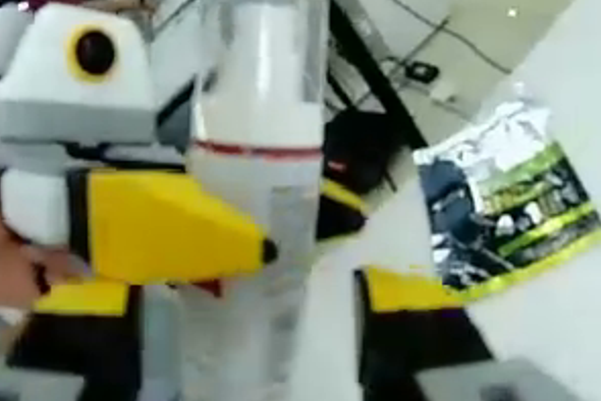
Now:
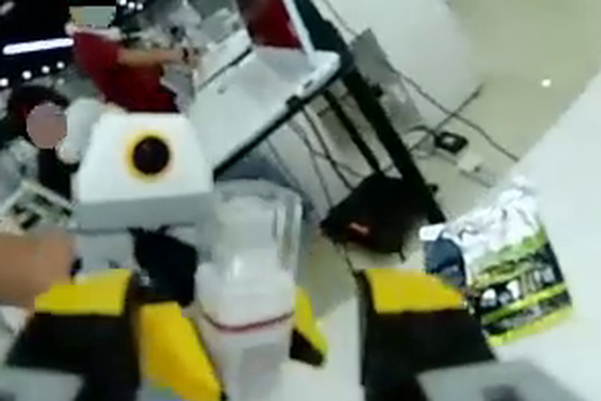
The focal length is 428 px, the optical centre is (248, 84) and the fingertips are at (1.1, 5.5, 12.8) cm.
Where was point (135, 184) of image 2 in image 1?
[74, 84]
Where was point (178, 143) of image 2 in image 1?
[124, 41]
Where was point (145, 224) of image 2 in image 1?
[82, 139]
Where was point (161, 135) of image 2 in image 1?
[106, 30]
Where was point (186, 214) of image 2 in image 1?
[131, 132]
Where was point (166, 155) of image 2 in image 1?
[111, 54]
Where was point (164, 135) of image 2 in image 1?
[109, 30]
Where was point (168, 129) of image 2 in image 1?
[114, 25]
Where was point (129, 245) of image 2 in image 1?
[61, 163]
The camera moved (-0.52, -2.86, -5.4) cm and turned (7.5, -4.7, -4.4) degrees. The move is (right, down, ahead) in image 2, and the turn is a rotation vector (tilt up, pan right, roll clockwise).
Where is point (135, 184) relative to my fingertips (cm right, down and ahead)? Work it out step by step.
Match in image 1: (74, 84)
Lens distortion: too large to triangulate
Depth by eye ≈ 19.6 cm
Right of the camera ≈ -5.4 cm
Down from the camera ≈ 4.8 cm
From the fingertips = (right, down, depth) − fingertips = (-5.4, 4.8, 19.6) − (1.1, 5.5, 12.8) = (-6.5, -0.7, 6.8) cm
Is that point where the fingertips would close? no
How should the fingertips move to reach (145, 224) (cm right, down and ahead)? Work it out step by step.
Match in image 1: (82, 139)
Lens distortion: too large to triangulate
Depth by eye ≈ 19.6 cm
Right of the camera ≈ -5.0 cm
Down from the camera ≈ 6.9 cm
From the fingertips = (right, down, depth) − fingertips = (-5.0, 6.9, 19.6) − (1.1, 5.5, 12.8) = (-6.1, 1.4, 6.8) cm
Is that point where the fingertips would close? no
